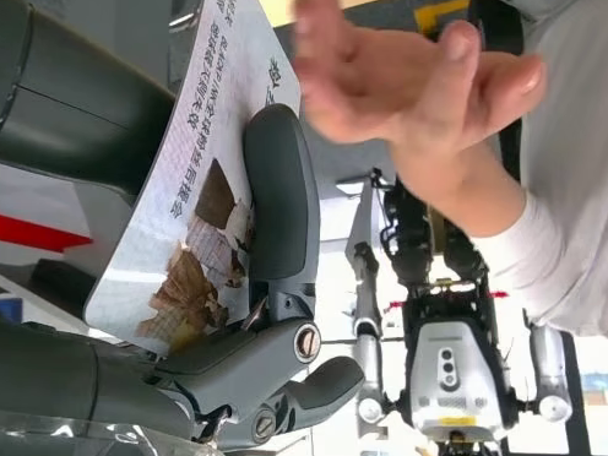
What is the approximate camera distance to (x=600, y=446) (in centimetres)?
460.3

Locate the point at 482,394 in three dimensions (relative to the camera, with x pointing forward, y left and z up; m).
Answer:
(1.641, -0.537, -0.506)

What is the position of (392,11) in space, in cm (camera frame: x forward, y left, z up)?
(183.4, -29.3, 72.8)

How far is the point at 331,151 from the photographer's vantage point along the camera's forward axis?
3151 mm

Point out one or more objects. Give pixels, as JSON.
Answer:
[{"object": "white card", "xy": [196, 166]}]

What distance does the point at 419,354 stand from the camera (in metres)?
1.732

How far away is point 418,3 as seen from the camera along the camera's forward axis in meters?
1.800

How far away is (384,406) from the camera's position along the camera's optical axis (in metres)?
1.793

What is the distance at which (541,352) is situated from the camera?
1.662 metres

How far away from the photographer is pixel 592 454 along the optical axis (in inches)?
179.97

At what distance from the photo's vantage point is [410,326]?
1.828 metres
